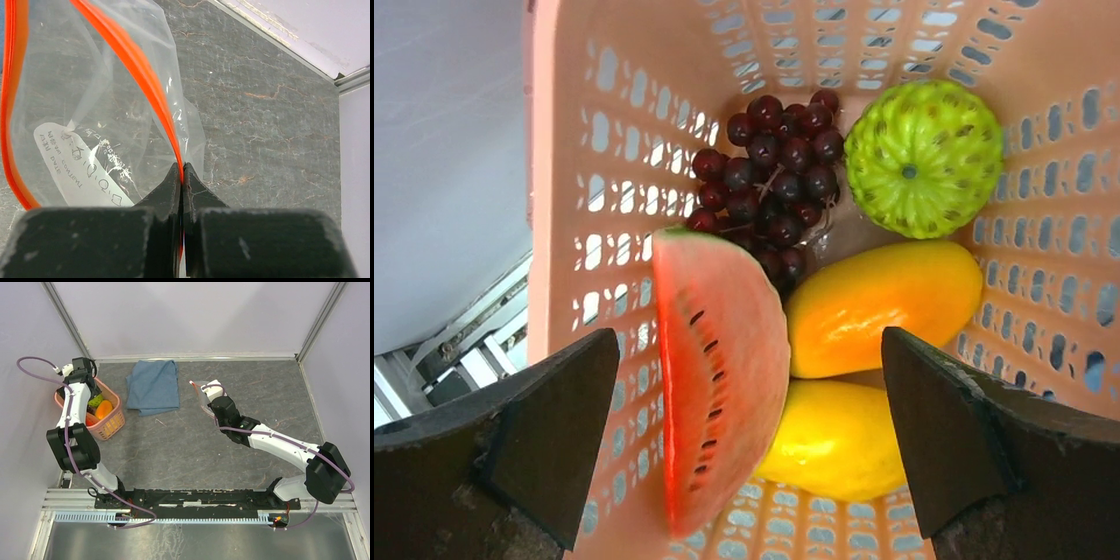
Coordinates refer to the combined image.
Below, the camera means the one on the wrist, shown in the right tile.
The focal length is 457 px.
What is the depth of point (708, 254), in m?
0.200
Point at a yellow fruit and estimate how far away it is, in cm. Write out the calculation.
Position in the image: (840, 438)
Endpoints: (825, 497), (851, 384)
Apparent size = √((851 − 825)² + (497 − 384)²) = 116 px
True size ≈ 6.2 cm
Depth = focal length × true size ÷ apparent size = 457 × 6.2 ÷ 116 = 24.4 cm
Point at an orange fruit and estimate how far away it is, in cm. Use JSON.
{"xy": [881, 303], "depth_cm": 22.9}
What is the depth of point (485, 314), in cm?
37.4
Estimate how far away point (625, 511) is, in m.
0.211
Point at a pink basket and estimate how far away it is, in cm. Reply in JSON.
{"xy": [596, 175], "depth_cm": 17.2}
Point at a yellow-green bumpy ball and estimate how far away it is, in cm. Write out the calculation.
Position in the image: (921, 158)
Endpoints: (871, 104), (978, 211)
Apparent size = √((978 − 871)² + (211 − 104)²) = 151 px
True size ≈ 7.4 cm
Depth = focal length × true size ÷ apparent size = 457 × 7.4 ÷ 151 = 22.4 cm
